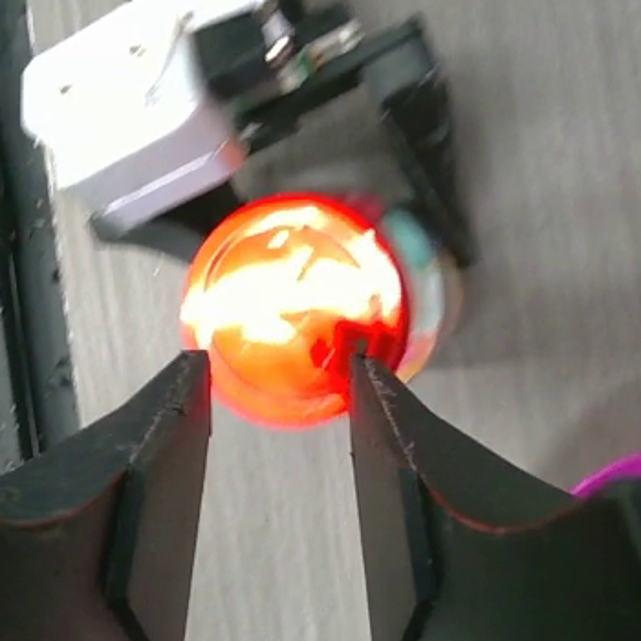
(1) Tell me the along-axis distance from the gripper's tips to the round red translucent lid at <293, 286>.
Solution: 1.5 in
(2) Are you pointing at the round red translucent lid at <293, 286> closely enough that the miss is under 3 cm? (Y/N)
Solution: Y
